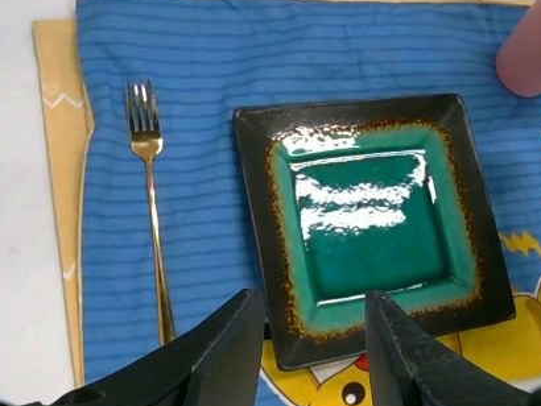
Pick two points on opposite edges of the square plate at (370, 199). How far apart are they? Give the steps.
Physical span ≈ 20.2 cm
Edges: (257, 241), (487, 200)
Span in pixels = sqrt((487 - 257)^2 + (241 - 200)^2) = 234 px
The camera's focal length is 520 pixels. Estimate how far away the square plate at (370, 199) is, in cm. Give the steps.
Distance = focal length * physical span / span in pixels = 520 * 20.2 / 234 = 44.9 cm
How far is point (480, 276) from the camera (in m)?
0.436
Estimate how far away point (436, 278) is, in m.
0.435
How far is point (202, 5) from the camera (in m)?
0.432
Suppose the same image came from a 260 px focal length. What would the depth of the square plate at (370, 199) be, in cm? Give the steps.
Distance = focal length * physical span / span in pixels = 260 * 20.2 / 234 = 22.4 cm
